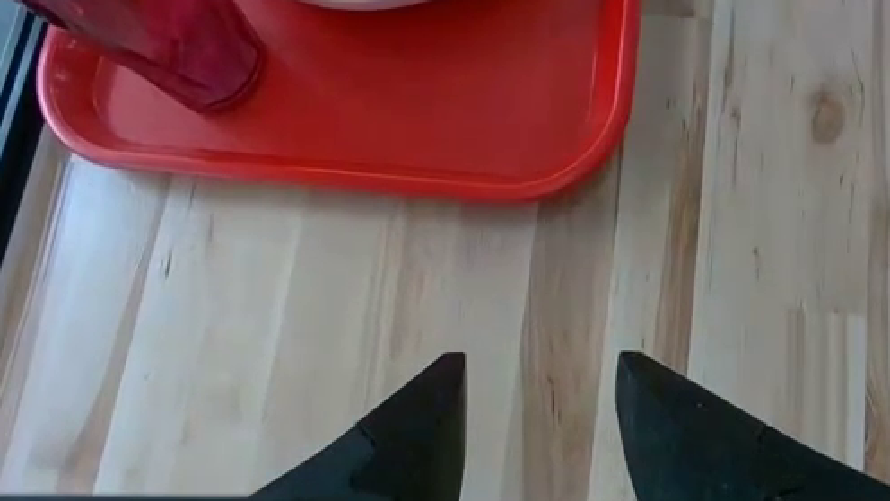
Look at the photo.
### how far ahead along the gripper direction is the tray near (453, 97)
26.3cm.

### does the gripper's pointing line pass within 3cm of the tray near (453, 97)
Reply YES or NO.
NO.

